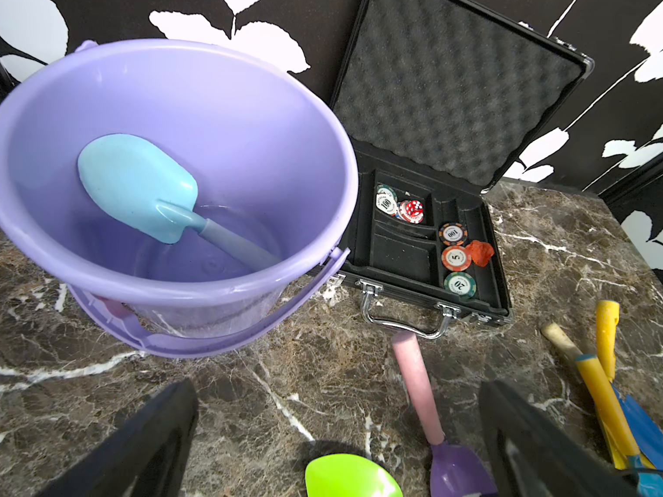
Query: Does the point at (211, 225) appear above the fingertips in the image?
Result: Yes.
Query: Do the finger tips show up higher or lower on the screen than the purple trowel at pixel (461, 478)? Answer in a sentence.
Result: The finger tips are higher in the picture.
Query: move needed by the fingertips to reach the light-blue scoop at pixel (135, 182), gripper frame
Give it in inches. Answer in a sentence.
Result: The light-blue scoop at pixel (135, 182) is 6.2 inches to the left, 0.5 inches up and 6.3 inches forward.
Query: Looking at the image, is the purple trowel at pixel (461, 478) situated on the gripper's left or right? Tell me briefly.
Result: Right, judging by the image.
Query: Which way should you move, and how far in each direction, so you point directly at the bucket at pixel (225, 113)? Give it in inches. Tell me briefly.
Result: 4.1 inches to the left and 2.1 inches up.
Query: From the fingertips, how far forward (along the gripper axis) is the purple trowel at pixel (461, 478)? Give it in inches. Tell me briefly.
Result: Estimated 3.5 inches.
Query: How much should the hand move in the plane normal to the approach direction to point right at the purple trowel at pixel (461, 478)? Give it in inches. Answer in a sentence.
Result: It's 4.8 inches to the right and 9.5 inches down in the gripper's frame.
